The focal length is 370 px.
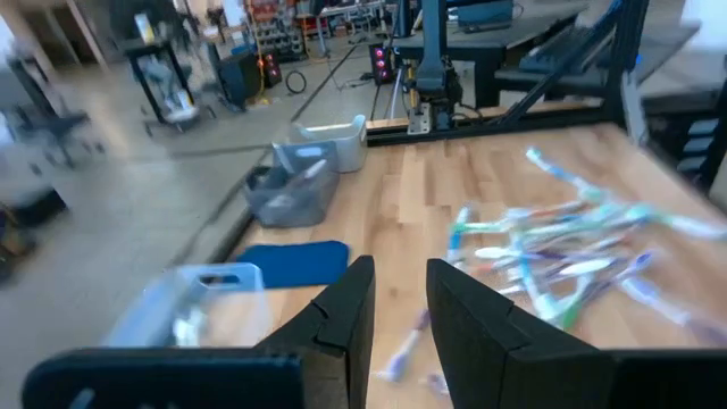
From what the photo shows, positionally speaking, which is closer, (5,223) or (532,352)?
(532,352)

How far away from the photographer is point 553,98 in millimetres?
819

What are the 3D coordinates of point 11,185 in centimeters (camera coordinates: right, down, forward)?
(-310.3, -19.5, 318.6)

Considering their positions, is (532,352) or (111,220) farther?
(111,220)

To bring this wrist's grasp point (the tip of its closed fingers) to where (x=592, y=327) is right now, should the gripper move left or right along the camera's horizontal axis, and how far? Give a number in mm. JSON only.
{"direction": "right", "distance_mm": 215}

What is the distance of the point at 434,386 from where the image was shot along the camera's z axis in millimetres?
348

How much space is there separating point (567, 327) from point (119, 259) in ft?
7.70

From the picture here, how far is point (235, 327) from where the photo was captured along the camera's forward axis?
445mm

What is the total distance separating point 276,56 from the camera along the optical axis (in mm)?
4512

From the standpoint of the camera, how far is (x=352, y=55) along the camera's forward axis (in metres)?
4.51

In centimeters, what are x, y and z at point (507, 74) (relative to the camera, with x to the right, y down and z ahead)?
(39.1, -37.2, 101.9)

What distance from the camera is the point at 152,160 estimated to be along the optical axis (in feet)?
10.35

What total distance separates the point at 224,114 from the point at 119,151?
102.7 centimetres

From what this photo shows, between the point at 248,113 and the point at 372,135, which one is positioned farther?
the point at 248,113

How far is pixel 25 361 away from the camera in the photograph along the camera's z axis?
1585 mm

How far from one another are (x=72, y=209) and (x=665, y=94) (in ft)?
11.16

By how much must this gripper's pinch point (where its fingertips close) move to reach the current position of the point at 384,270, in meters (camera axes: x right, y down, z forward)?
(0.013, 0.062, 0.368)

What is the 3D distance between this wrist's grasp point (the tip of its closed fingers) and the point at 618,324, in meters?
0.36

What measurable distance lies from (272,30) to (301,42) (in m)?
0.37

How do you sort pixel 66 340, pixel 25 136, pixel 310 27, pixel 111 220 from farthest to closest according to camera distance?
pixel 310 27 > pixel 25 136 > pixel 111 220 > pixel 66 340

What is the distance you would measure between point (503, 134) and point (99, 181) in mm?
3377

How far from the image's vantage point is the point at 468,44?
1.10 metres

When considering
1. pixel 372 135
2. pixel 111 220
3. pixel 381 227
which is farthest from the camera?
pixel 111 220

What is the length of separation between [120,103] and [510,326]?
18.794 feet

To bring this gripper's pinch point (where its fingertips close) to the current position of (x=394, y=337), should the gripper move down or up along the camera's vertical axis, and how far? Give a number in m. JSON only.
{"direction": "down", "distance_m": 0.121}

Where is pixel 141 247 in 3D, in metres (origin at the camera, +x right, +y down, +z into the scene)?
(-1.318, 0.228, 2.135)

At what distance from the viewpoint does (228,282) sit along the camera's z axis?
1.649 feet
